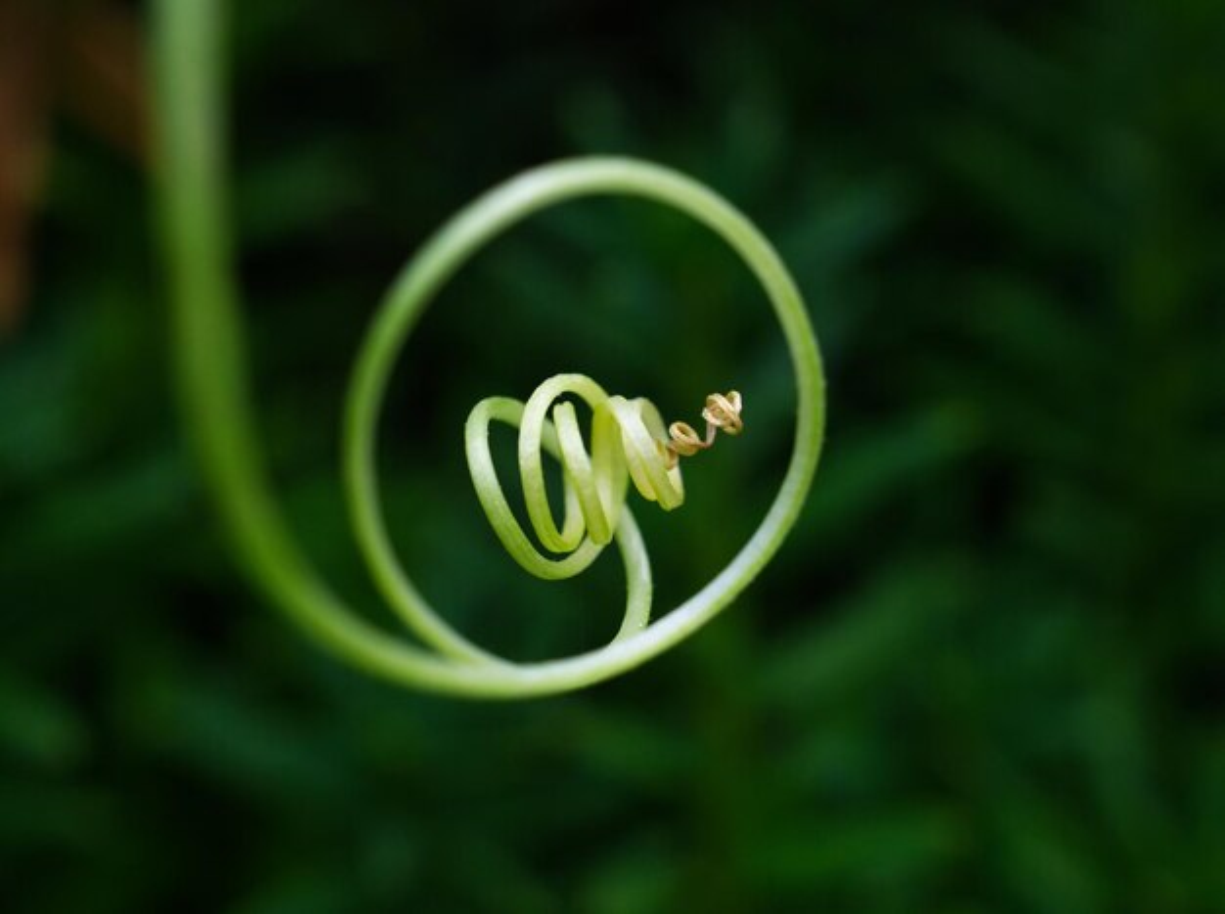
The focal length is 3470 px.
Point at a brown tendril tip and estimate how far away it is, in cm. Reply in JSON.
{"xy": [715, 423], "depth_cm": 15.9}
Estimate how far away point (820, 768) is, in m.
0.202
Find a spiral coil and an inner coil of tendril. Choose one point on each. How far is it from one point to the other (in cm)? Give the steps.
Spiral coil: at (584, 468), depth ≈ 15.9 cm
Inner coil of tendril: at (560, 437), depth ≈ 15.9 cm
Offset in the image plane ≈ 0.2 cm
Depth offset = 15.9 − 15.9 = 0.0 cm
Distance = √(offset in the image plane² + depth offset²) = √(0.2² + 0.0²) = 0.2 cm
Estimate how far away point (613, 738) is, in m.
0.198
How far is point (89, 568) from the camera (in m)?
0.209
